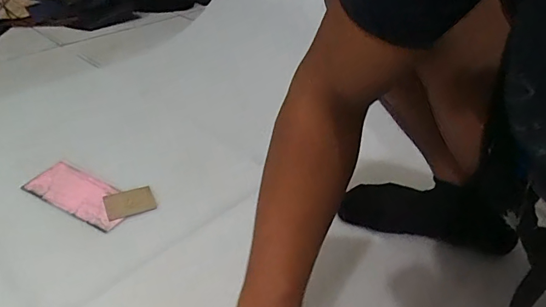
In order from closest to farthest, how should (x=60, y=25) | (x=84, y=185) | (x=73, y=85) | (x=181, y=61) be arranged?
(x=84, y=185), (x=73, y=85), (x=181, y=61), (x=60, y=25)

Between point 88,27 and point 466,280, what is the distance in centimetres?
117.4

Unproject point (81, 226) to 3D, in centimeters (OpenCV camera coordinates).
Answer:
(-26.9, 10.3, 59.6)

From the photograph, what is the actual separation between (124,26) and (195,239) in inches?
34.00

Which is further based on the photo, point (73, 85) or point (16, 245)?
point (73, 85)

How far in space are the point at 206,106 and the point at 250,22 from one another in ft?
0.825

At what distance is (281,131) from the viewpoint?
15.26 inches

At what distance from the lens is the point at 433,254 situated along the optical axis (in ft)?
1.944

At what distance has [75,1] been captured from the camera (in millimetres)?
1308

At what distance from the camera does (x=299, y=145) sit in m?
0.379

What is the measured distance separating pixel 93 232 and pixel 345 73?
1.403ft

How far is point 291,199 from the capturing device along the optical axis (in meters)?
0.383

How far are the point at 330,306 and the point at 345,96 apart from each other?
0.273 m

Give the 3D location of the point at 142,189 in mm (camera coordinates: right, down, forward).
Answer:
(-206, 57, 666)

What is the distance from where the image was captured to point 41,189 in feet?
2.135

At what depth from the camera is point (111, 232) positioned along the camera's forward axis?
591 mm

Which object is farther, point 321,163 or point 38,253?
point 38,253

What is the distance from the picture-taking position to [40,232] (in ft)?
1.911

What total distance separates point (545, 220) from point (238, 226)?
1.239 ft

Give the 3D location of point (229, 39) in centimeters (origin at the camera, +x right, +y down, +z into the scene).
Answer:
(-11.4, -30.2, 112.2)

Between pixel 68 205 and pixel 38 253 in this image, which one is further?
pixel 68 205

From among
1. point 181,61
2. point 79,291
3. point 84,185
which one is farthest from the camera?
point 181,61

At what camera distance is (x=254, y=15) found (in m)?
1.125
